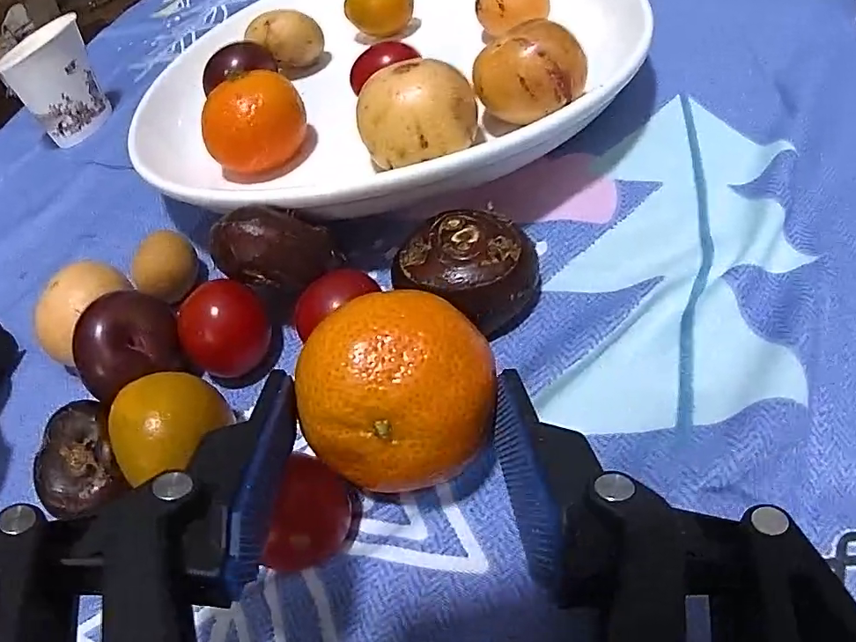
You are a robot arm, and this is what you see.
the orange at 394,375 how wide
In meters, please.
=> 0.042 meters
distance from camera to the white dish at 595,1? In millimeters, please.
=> 240 millimeters
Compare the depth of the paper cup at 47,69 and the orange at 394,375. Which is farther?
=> the paper cup
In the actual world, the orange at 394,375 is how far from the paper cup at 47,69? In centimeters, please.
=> 34.1 centimeters
